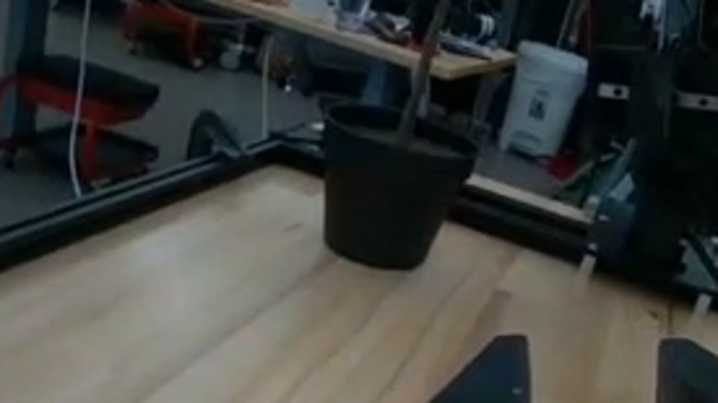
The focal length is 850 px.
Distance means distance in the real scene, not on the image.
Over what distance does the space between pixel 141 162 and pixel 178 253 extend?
2638 mm

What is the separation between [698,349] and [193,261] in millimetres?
517

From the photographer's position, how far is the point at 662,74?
550 mm

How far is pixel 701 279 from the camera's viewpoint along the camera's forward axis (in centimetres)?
72.5

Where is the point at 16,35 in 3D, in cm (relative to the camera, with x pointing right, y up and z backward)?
(-107.5, 53.0, -297.5)

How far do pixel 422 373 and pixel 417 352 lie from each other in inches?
0.88

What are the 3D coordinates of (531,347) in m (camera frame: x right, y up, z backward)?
(0.119, -0.101, -0.569)

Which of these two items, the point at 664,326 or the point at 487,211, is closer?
the point at 664,326

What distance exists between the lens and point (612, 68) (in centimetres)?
58.8

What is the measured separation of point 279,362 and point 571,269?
0.346 meters

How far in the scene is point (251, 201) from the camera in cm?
71.9

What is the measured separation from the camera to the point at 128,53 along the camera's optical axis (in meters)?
4.737

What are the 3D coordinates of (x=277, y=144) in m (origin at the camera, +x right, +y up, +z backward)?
(-0.074, 0.054, -0.836)

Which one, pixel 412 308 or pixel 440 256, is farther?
pixel 440 256

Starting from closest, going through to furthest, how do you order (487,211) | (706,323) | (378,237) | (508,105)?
(378,237), (706,323), (487,211), (508,105)

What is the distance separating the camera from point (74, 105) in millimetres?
2946

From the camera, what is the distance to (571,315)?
0.639 m

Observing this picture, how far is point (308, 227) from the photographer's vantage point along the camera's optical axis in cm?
69.6

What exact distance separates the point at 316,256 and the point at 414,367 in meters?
0.159

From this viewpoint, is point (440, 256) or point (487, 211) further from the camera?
point (487, 211)

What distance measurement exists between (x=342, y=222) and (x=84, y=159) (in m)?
2.530

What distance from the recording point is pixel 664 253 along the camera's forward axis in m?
0.725

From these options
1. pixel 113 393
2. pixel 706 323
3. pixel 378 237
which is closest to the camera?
pixel 113 393
